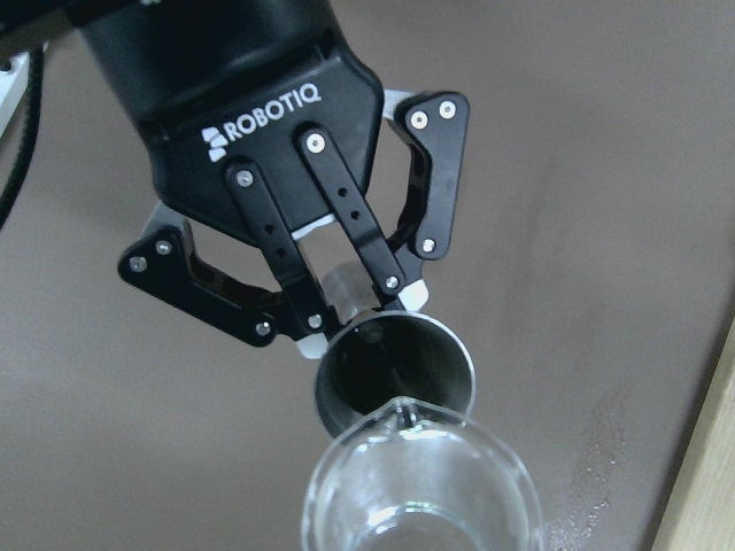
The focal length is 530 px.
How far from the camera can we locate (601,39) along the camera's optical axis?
0.419 meters

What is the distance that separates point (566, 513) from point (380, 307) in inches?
10.92

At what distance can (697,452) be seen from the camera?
37.0 centimetres

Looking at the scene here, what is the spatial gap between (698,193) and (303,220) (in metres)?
0.360

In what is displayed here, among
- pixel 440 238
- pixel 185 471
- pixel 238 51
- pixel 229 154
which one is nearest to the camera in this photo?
pixel 238 51

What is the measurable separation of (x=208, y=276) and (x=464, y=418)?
10.6 cm

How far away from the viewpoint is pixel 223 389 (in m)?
0.384

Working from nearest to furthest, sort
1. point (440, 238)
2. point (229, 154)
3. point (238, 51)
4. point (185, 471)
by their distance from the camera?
point (238, 51)
point (229, 154)
point (440, 238)
point (185, 471)

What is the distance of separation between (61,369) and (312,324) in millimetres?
283

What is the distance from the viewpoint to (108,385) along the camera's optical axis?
1.255ft

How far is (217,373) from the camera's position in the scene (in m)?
0.385

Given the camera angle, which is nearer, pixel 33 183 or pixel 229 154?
pixel 229 154

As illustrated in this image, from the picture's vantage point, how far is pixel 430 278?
1.298 ft

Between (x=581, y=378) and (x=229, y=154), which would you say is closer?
(x=229, y=154)

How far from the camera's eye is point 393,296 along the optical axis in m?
0.194

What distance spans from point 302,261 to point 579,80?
332mm

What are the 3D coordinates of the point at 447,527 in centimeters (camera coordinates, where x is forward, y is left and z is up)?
(12.1, -1.8, -5.8)

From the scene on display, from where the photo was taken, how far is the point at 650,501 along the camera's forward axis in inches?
15.00

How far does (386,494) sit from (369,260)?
0.083m

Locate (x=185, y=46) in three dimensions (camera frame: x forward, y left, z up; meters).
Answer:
(0.147, 0.051, 0.063)

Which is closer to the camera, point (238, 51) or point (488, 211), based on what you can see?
point (238, 51)

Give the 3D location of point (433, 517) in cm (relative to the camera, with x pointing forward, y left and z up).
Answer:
(12.4, -1.5, -5.7)

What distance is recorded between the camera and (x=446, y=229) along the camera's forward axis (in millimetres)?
189
